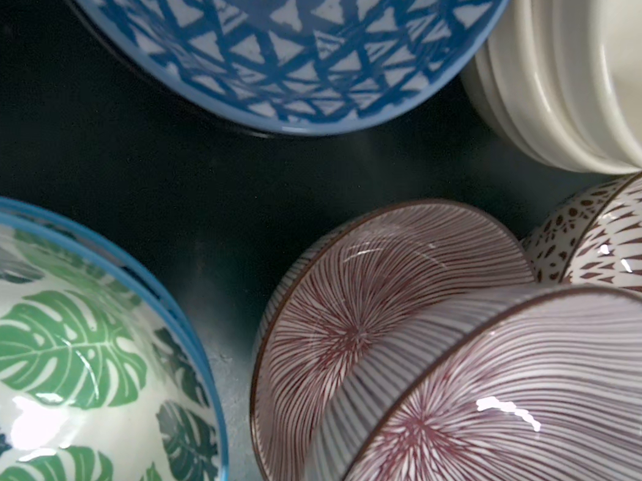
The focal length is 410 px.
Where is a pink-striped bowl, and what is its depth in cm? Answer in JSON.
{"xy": [422, 252], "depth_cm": 13.8}
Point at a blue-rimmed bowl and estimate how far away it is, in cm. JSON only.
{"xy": [299, 38], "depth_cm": 13.0}
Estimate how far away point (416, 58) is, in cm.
10.7
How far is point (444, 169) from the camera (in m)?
0.189
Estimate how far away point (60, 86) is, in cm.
13.1
